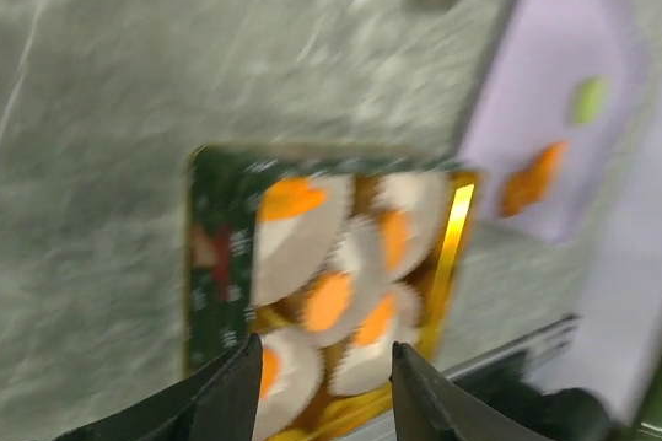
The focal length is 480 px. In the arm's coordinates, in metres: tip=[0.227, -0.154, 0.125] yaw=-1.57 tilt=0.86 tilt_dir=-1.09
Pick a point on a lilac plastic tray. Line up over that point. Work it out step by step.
Lilac plastic tray: pixel (563, 41)
Where the gripper would land: (153, 241)
Error right in the picture ≈ 0.369 m
Error up in the picture ≈ 0.074 m
Picture right, in the arm's axes = (cos(yaw), sin(yaw)) = (cos(-1.57), sin(-1.57)) = (0.001, -1.000)
Picture up, in the arm's axes = (-sin(yaw), cos(yaw)) = (1.000, 0.001)
Move = error right × picture right + error up × picture up = 0.369 × (0.001, -1.000) + 0.074 × (1.000, 0.001) = (0.074, -0.369) m
Goal = tip + move = (0.227, -0.154) + (0.074, -0.369) = (0.301, -0.523) m
Length of the move = √(0.074² + (-0.369)²) = 0.376 m
Lined up to begin with (within 0.02 m)? 0.376 ≥ 0.02, so no
